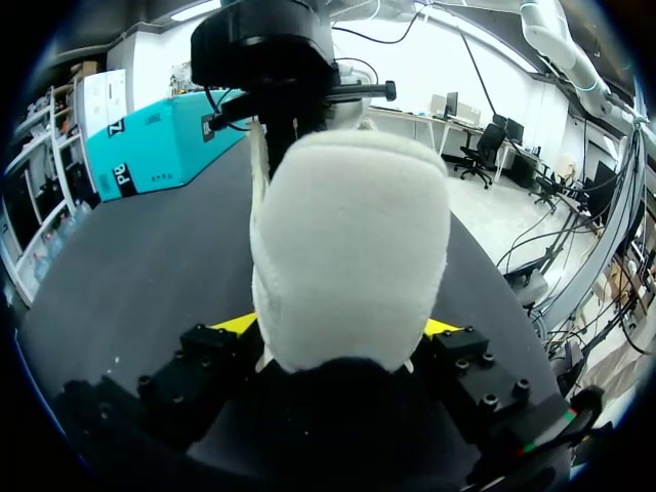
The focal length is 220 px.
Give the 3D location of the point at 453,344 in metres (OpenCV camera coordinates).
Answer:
(0.043, 0.037, 0.062)

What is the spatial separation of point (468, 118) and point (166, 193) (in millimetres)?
3946

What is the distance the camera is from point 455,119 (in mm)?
2497

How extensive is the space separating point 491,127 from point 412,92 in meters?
1.257

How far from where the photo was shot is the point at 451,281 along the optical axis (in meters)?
0.168

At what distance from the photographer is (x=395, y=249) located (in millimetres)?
50

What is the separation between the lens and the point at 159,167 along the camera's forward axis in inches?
10.39

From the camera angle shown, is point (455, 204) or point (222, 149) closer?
point (222, 149)

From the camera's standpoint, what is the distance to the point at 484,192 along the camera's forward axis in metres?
2.279

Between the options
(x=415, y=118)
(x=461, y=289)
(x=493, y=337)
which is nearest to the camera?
(x=493, y=337)

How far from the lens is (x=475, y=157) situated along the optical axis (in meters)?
2.295

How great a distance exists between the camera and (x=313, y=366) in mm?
62

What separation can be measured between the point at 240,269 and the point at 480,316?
20.3cm

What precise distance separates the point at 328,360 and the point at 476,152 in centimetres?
322.4

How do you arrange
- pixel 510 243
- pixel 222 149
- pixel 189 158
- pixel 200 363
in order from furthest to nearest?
1. pixel 510 243
2. pixel 222 149
3. pixel 189 158
4. pixel 200 363

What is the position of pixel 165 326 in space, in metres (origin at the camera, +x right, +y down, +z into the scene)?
(-0.124, 0.064, 0.115)

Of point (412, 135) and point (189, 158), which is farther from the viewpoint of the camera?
point (412, 135)

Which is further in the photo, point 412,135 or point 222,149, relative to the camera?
point 412,135

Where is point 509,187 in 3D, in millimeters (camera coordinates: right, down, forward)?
(3046, -926, 2708)

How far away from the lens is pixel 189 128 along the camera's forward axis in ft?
0.899

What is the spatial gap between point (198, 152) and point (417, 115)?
2.813 m

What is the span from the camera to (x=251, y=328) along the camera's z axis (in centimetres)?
8.4

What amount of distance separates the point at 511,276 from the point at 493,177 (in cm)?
297.5
